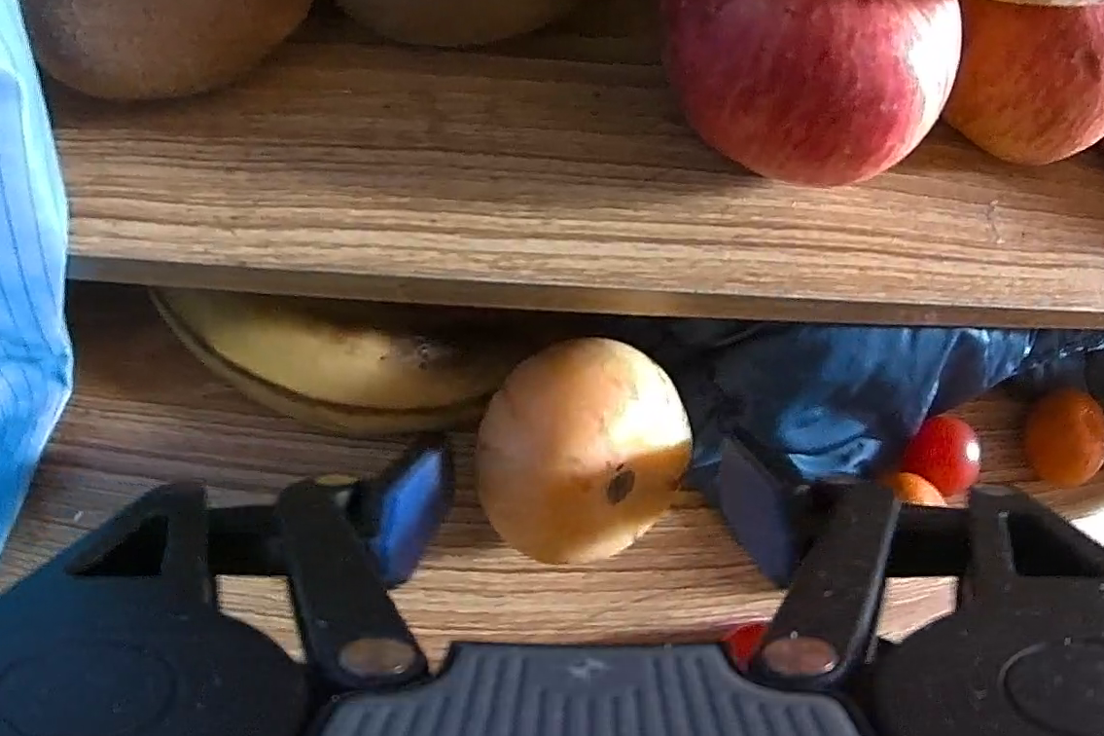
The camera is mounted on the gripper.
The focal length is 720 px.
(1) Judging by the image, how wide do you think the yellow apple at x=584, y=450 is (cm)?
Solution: 4.9 cm
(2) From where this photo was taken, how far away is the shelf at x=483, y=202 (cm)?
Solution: 13.5 cm
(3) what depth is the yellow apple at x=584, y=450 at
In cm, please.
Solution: 14.0 cm
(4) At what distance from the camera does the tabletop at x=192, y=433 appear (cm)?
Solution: 16.3 cm
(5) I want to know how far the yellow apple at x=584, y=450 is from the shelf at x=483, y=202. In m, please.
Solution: 0.052 m
